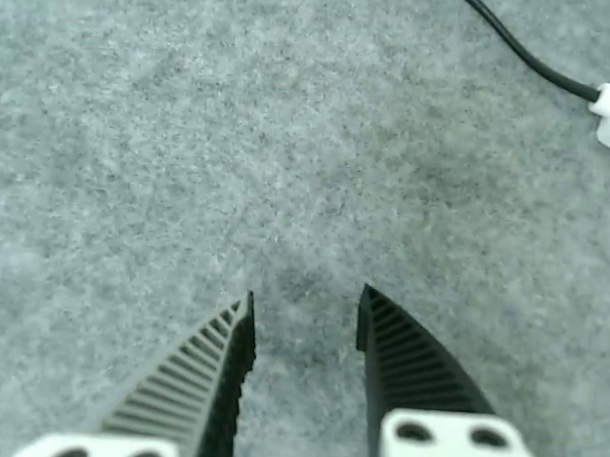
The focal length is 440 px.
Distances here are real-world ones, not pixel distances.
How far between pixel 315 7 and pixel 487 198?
98mm

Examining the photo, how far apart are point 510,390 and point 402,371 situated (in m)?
0.091

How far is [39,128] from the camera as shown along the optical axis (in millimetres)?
150

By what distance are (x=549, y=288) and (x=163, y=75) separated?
0.164 metres

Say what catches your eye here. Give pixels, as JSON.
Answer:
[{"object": "black wire", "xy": [522, 51]}]

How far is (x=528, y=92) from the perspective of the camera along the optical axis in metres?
0.178

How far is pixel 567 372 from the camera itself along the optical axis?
16.7cm

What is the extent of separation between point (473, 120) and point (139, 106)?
0.411 ft

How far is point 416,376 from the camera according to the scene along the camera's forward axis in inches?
3.71

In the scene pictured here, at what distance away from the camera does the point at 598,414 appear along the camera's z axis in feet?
0.547

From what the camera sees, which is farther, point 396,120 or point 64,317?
point 396,120

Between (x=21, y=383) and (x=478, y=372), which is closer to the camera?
(x=21, y=383)

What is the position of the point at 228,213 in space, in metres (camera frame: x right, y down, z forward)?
(-0.027, -0.005, 0.156)

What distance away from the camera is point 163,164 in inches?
6.09

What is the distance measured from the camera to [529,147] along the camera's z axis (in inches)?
6.90

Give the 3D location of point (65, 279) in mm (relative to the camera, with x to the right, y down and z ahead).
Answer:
(-80, 17, 147)

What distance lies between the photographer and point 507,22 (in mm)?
180

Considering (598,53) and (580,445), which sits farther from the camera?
(598,53)
